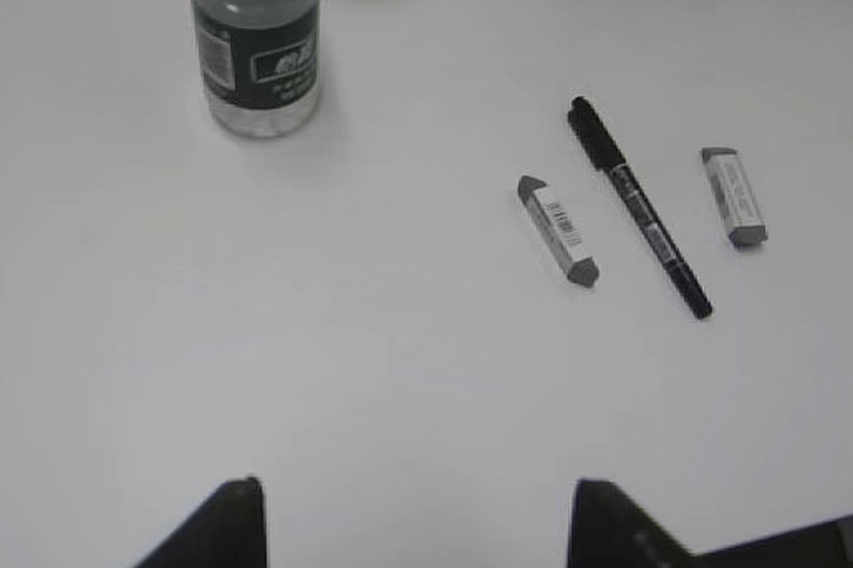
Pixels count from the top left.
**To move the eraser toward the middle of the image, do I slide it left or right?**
left

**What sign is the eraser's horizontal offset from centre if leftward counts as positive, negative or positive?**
negative

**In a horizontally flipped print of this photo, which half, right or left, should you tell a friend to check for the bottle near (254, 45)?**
right

